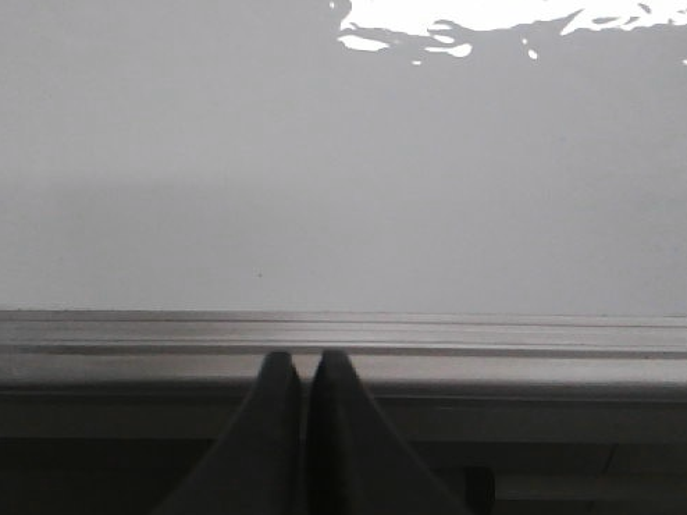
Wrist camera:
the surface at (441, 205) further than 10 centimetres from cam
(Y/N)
Y
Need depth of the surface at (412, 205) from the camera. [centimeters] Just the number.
19.2
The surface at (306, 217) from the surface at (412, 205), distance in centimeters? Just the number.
3.0
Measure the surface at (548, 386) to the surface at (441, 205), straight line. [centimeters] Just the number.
5.4
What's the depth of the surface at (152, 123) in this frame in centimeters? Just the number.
19.0
